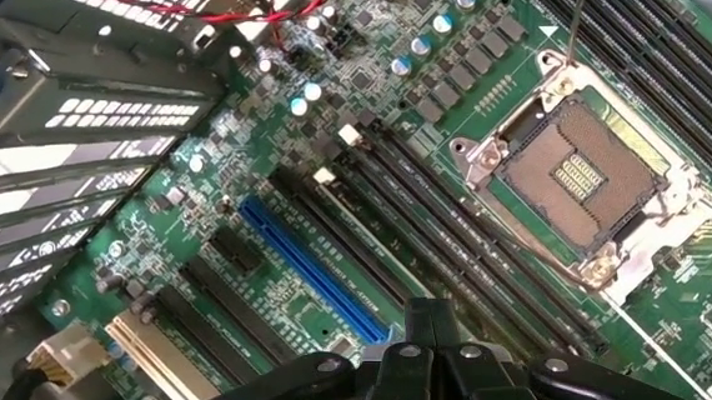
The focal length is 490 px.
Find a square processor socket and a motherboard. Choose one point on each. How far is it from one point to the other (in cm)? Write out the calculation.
Square processor socket: pixel (573, 171), depth ~ 22.3 cm
Motherboard: pixel (424, 146), depth ~ 22.8 cm
Offset in the image plane ~ 6.9 cm
Depth offset = 22.8 - 22.3 = 0.5 cm
Total distance = sqrt(offset in the image plane**2 + depth offset**2) = sqrt(6.9**2 + 0.5**2) = 6.9 cm
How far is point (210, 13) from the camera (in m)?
0.20
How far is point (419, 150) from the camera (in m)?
0.23
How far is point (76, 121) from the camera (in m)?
0.15
